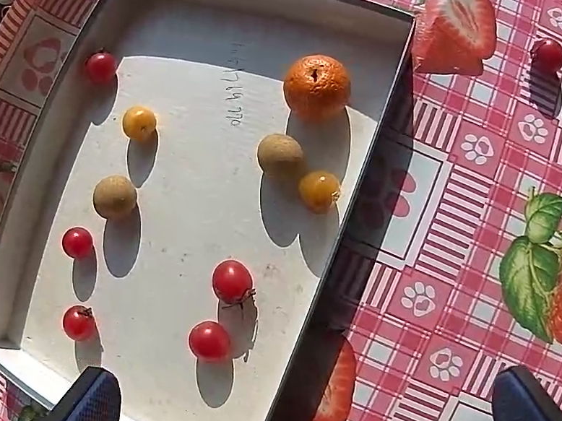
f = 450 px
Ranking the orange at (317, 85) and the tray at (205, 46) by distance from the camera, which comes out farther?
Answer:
the tray
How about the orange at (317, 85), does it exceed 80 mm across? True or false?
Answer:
false
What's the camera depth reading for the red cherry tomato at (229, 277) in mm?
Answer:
233 mm
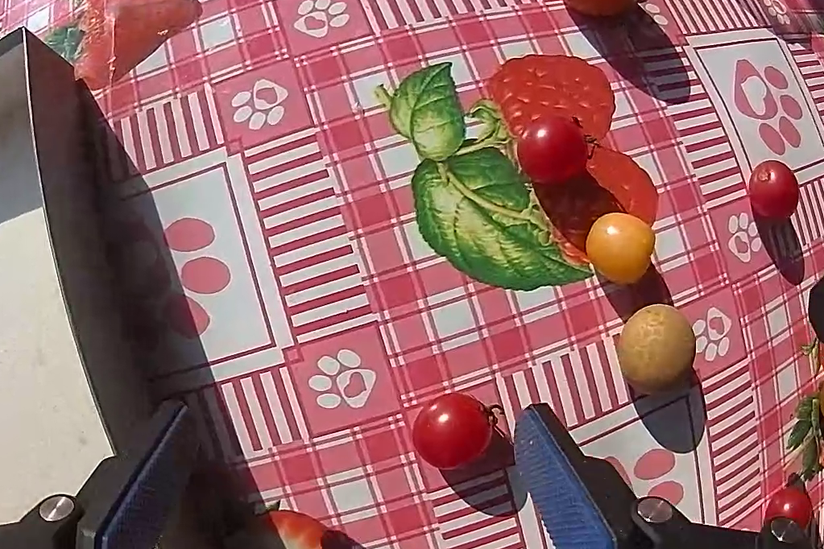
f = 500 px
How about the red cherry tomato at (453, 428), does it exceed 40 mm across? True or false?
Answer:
false
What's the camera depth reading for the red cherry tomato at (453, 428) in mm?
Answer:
129 mm
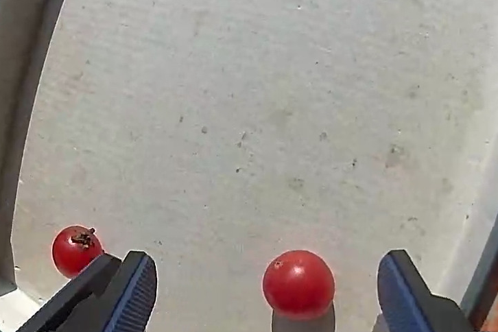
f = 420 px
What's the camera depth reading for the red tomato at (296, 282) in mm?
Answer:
124 mm
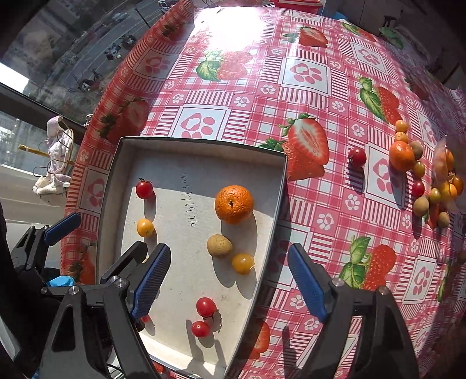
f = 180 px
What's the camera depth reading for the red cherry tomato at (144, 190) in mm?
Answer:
199 mm
